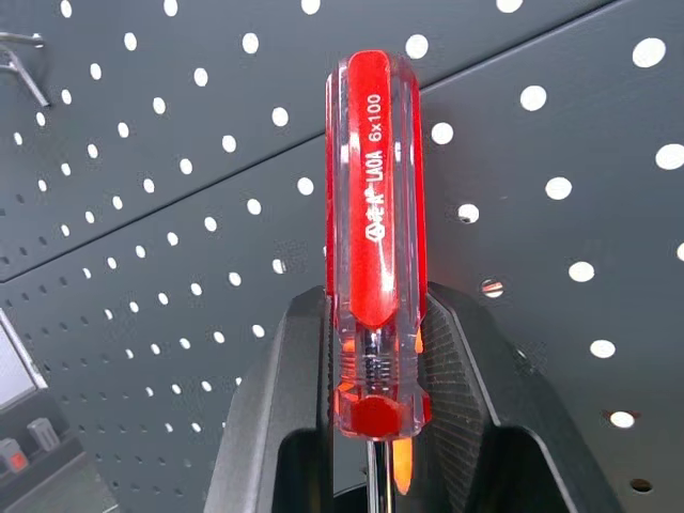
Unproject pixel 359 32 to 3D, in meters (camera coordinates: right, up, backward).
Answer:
(0.006, 0.074, -0.136)

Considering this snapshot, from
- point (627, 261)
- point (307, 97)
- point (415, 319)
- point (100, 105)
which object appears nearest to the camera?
point (415, 319)

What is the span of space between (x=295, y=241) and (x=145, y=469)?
0.21m

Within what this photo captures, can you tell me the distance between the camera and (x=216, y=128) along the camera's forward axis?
0.17 m

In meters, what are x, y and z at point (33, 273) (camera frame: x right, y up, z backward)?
(-0.189, -0.009, -0.255)

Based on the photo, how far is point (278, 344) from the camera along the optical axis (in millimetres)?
73

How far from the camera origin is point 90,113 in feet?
0.64

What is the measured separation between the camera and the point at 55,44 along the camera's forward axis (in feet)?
0.62

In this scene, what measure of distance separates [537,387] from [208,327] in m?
0.18

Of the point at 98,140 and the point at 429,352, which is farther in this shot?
the point at 98,140

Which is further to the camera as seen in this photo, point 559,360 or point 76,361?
point 76,361

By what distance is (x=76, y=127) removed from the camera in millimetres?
201

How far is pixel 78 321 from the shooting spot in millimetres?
253

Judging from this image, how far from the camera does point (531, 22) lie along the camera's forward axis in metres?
0.11

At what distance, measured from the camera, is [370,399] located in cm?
8.4

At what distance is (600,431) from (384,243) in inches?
4.52

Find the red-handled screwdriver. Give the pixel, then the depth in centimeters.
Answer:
(374, 214), 8.7 centimeters

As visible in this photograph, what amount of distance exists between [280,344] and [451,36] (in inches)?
4.16
